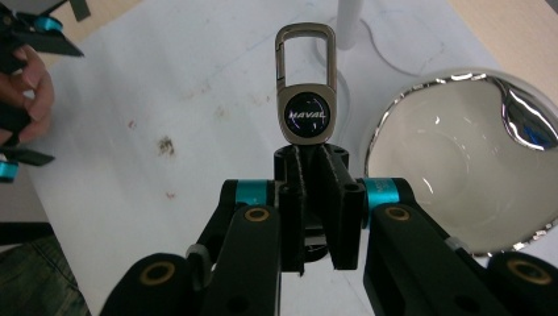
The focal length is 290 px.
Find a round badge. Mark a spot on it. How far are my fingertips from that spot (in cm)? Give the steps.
Where the fingertips would meet: pixel (301, 174), depth ≈ 11.2 cm
Round badge: pixel (307, 109), depth ≈ 12.3 cm
Forward = object depth - fingertip depth = 12.3 - 11.2 = 1.1 cm
Right of the fingertips ≈ 0.4 cm
Down from the fingertips ≈ -2.7 cm
Total distance = √(forward² + right² + down²) = √(1.1² + 0.4² + (-2.7)²) = 2.9 cm
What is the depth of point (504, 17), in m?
0.293
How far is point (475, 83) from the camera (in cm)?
18.0
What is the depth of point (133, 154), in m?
0.326
